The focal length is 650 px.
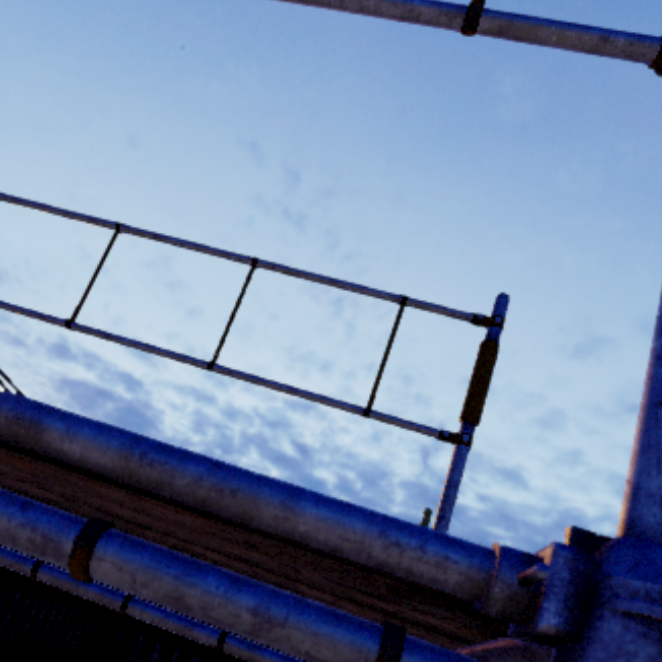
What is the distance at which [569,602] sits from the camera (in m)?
0.66

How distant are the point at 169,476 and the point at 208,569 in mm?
118

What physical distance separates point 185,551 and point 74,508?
30 centimetres

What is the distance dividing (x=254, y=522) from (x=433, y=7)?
0.84m

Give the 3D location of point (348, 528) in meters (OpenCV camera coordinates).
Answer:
(0.02, 0.22, 0.70)

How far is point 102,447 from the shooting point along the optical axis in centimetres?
73

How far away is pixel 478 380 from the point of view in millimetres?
2475

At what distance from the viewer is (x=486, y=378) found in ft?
8.14

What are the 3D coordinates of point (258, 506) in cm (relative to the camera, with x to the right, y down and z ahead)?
(-8, 20, 71)

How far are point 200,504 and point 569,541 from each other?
0.41 metres

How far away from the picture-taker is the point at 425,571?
0.69 meters

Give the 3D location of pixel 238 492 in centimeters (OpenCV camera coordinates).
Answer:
(-11, 19, 71)

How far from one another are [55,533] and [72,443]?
0.11 metres

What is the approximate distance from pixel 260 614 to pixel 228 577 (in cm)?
5

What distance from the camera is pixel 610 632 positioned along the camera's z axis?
634 millimetres

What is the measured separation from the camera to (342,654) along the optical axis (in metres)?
0.63

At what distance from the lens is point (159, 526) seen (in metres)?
1.28

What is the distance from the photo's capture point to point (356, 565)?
98cm
